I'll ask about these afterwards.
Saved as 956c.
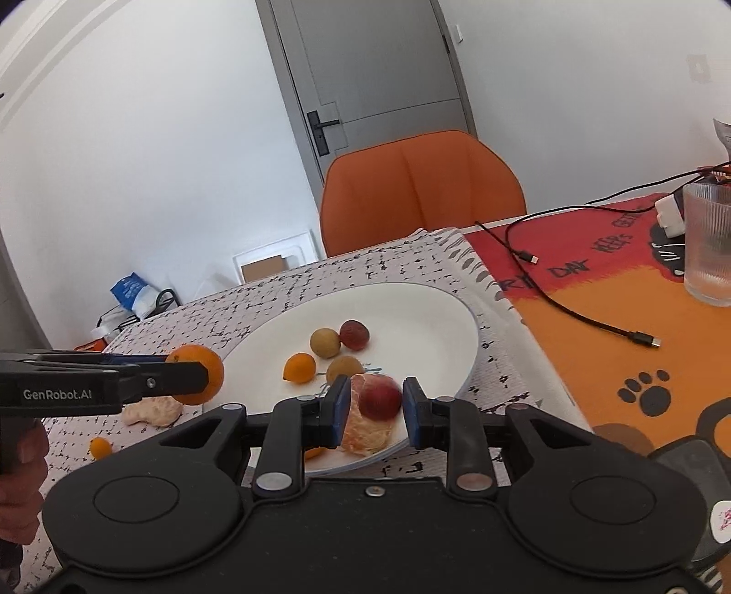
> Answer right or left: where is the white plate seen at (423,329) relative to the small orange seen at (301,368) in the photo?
right
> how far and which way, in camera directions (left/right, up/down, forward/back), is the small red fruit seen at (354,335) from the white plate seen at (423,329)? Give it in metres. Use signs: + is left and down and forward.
(0.055, 0.006, 0.010)
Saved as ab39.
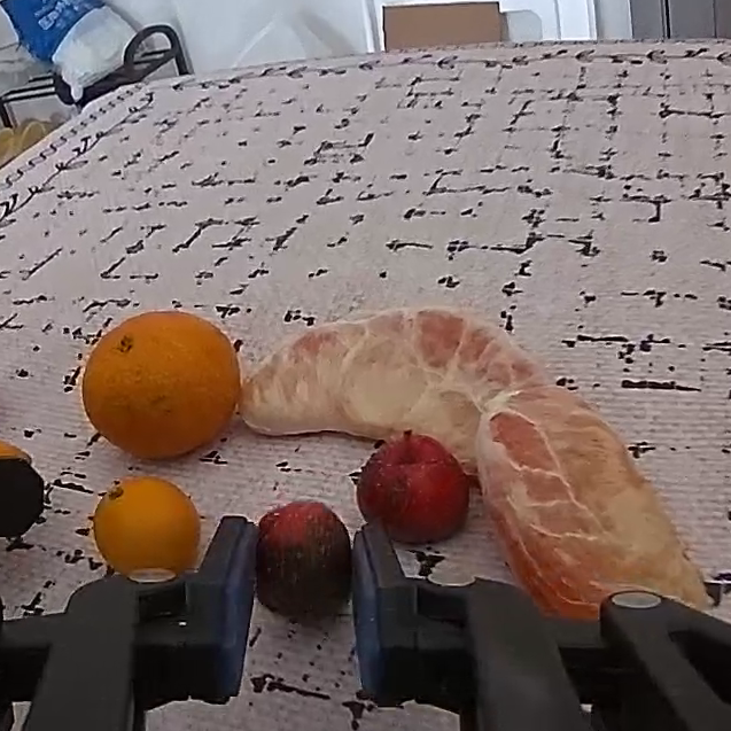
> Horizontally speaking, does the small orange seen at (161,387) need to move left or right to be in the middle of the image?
right
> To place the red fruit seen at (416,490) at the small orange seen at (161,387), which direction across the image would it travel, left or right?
left
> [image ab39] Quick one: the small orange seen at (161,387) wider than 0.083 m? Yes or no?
no
